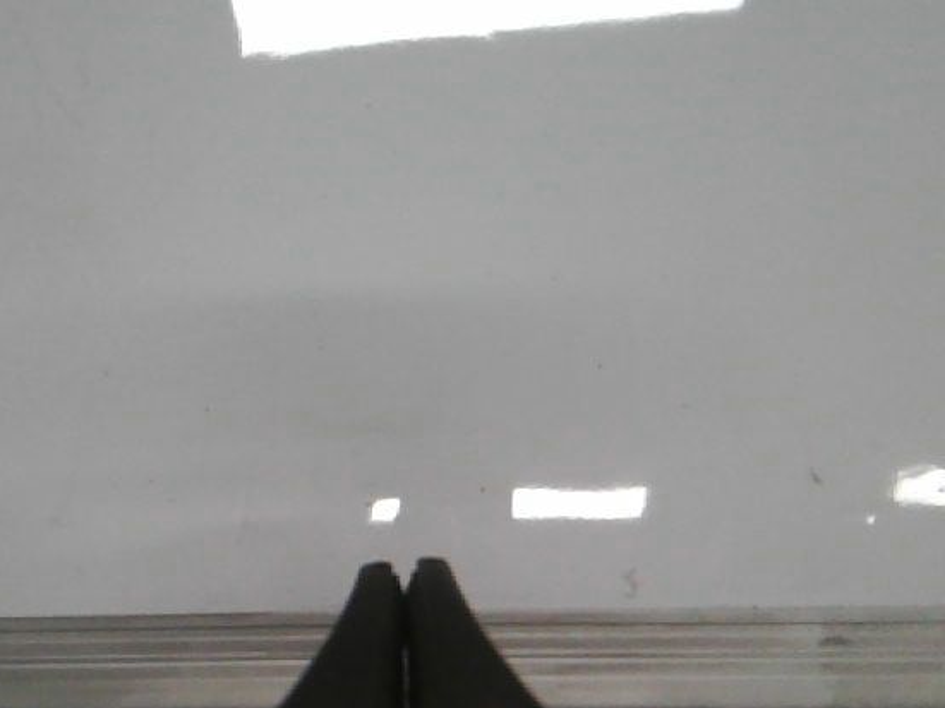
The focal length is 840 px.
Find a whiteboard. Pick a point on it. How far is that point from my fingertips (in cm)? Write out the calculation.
Where the fingertips would meet: at (408, 621), depth: about 11.7 cm
Whiteboard: at (364, 309), depth: about 16.9 cm
Forward = object depth - fingertip depth = 16.9 - 11.7 = 5.2 cm
Right of the fingertips: about -0.8 cm
Down from the fingertips: about -4.9 cm
Total distance = sqrt(forward^2 + right^2 + down^2) = sqrt(5.2^2 + (-0.8)^2 + (-4.9)^2) = 7.2 cm
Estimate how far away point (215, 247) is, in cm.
17.0
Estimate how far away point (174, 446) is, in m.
0.17
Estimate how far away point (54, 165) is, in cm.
17.2
